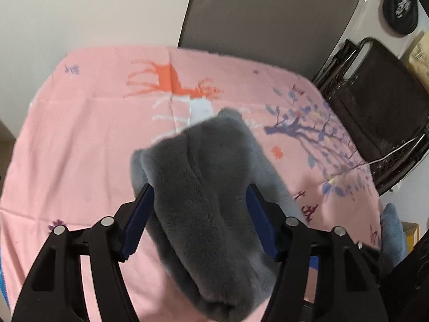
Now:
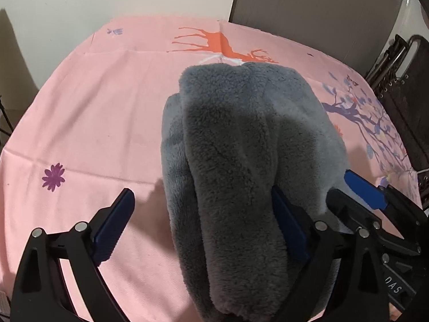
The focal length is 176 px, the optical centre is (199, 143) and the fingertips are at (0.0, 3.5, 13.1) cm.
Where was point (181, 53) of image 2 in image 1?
[135, 99]
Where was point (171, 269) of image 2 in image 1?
[163, 279]
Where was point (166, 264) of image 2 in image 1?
[159, 277]
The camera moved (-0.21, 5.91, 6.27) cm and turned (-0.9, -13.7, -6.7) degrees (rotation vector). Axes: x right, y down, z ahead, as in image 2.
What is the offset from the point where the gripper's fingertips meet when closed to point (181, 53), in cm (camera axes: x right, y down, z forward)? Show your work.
Same point in image 1: (135, 99)
Lens distortion: too large to triangulate
Estimated depth ≈ 30.1 cm
Right of the camera ≈ -3.5 cm
Down from the camera ≈ -17.0 cm
Offset = (right, down, depth) − fingertips = (-3.5, -17.0, 30.1) − (0.0, 3.5, 13.1) = (-3.5, -20.5, 17.0) cm
Would the fingertips close on that exact spot? no
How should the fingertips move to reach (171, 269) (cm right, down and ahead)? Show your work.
Same point in image 1: (163, 279)
Lens distortion: too large to triangulate
Estimated depth ≈ 11.7 cm
Right of the camera ≈ -2.3 cm
Down from the camera ≈ 10.3 cm
Offset = (right, down, depth) − fingertips = (-2.3, 10.3, 11.7) − (0.0, 3.5, 13.1) = (-2.3, 6.8, -1.4) cm
Would the fingertips close on that exact spot? no
